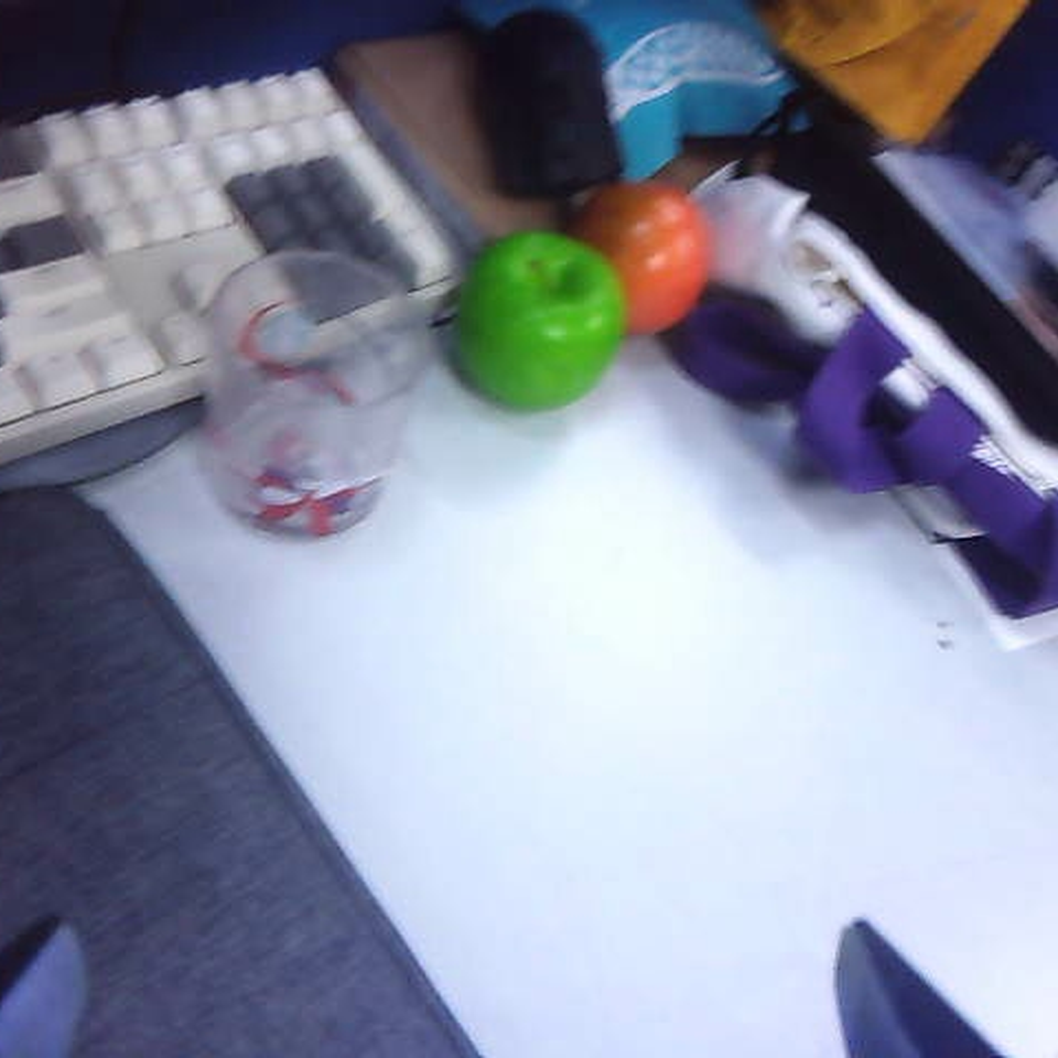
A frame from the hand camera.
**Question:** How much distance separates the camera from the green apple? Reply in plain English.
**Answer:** In camera coordinates, the green apple has a depth of 43.9 cm.

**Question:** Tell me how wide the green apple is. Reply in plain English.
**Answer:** From the image, the width of the green apple is estimated at 7.5 cm.

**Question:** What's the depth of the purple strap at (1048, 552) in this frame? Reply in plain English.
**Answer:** The photo places the purple strap at (1048, 552) at a depth of 48.2 cm.

